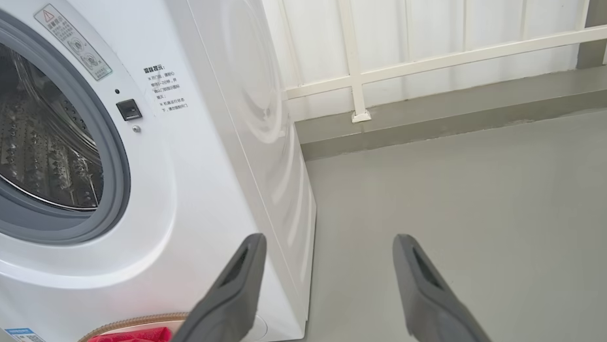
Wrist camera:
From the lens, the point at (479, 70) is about 1.19 meters away.
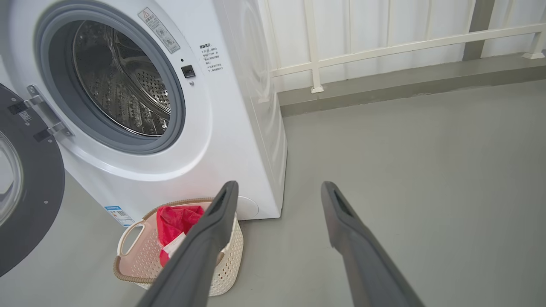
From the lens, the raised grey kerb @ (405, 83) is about 1.05 meters away.
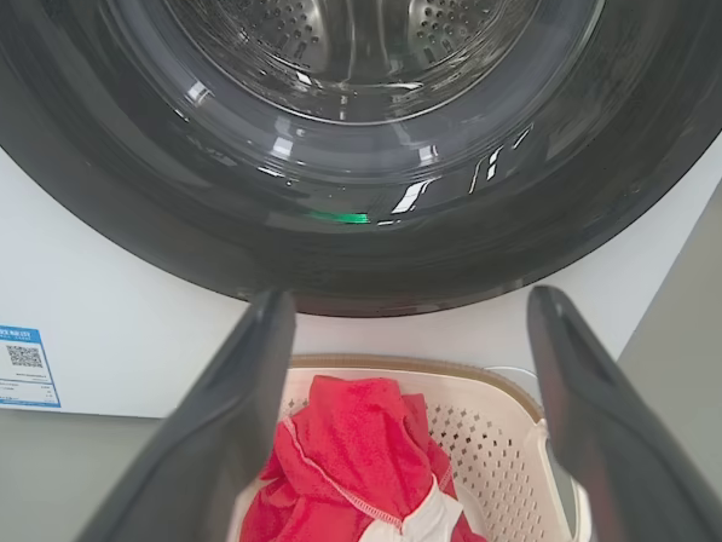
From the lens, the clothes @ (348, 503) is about 0.43 meters away.
